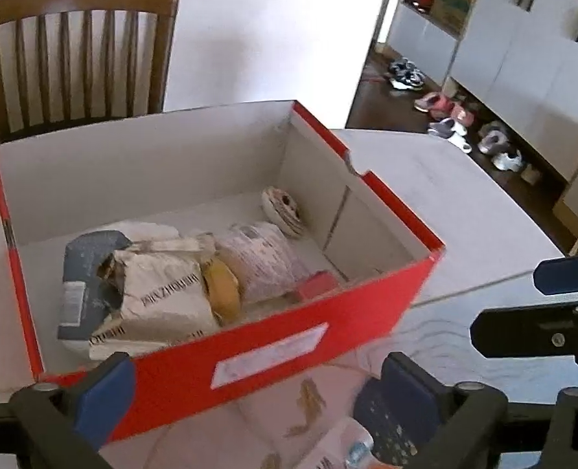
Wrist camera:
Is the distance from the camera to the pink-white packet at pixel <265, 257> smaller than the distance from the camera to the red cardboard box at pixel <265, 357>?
No.
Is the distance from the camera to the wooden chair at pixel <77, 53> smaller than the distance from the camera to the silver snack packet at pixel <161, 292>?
No.
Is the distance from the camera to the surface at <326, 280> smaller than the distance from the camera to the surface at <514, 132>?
Yes.
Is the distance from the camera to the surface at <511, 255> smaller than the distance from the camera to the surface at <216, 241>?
No.
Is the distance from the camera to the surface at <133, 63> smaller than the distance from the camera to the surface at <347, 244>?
No.
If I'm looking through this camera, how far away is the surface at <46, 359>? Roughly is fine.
12 inches.
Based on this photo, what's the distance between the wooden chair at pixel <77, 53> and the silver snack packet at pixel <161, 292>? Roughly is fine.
38 inches.
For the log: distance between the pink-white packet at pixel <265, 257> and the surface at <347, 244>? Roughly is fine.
3 inches.
